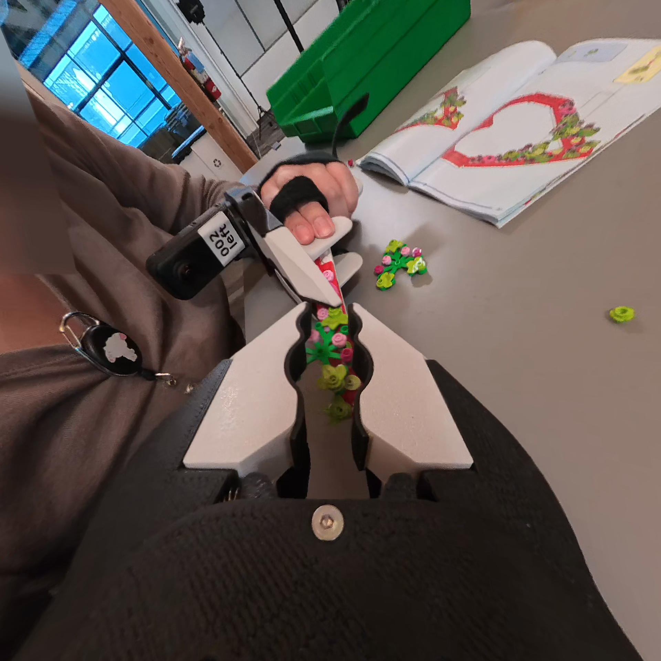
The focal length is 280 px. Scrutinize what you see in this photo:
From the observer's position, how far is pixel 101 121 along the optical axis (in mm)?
4369

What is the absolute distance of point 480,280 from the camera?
7.12 inches

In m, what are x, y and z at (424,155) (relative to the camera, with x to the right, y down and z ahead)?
(0.094, -0.176, 0.278)

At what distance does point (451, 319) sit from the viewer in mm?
177

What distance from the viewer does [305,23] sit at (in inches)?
177.44

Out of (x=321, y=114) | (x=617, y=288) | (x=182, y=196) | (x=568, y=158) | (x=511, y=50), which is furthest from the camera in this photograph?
(x=321, y=114)

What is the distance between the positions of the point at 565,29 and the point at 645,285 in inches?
12.96

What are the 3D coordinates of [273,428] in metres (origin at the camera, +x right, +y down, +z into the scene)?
(-0.015, 0.025, 0.072)

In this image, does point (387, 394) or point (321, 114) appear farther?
point (321, 114)

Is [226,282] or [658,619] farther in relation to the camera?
[226,282]

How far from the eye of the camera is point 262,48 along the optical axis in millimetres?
4524

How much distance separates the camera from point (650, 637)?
8.4 cm

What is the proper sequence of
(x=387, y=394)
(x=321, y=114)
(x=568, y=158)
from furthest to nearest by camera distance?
(x=321, y=114) → (x=568, y=158) → (x=387, y=394)

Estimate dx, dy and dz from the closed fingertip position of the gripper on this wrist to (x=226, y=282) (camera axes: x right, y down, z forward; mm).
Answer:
(-150, -56, 249)

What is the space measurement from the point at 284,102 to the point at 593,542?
67.4cm

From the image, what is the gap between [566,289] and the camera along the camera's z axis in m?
0.15

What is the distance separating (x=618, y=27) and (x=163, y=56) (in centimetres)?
299.4

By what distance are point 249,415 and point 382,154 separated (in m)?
0.31

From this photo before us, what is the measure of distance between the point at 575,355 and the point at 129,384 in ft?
0.93

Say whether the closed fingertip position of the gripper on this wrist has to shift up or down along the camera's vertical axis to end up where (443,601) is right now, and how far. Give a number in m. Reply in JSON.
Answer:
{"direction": "down", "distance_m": 0.054}

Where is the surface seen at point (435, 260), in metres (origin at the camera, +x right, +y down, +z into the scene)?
(0.080, -0.054, 0.211)

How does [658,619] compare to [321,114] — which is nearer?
[658,619]

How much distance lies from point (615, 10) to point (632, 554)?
1.397ft

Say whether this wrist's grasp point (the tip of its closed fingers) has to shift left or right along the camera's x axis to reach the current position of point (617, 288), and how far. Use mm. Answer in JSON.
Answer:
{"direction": "right", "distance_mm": 142}

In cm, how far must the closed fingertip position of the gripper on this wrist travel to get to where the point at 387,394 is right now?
8.0

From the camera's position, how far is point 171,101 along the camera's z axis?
4388 mm

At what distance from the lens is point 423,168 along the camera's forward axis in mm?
281
